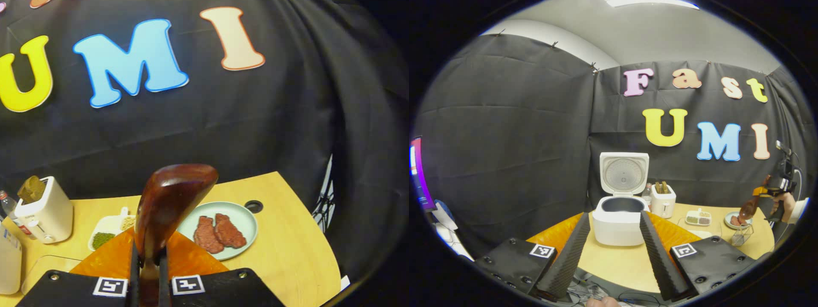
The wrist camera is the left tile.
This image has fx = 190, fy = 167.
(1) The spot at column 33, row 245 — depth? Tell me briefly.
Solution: 33.0 cm.
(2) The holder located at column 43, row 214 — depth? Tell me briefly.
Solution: 32.2 cm.
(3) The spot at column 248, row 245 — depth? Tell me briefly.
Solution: 36.1 cm.
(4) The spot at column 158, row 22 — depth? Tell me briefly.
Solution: 45.5 cm.
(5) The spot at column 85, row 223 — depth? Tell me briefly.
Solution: 45.9 cm.
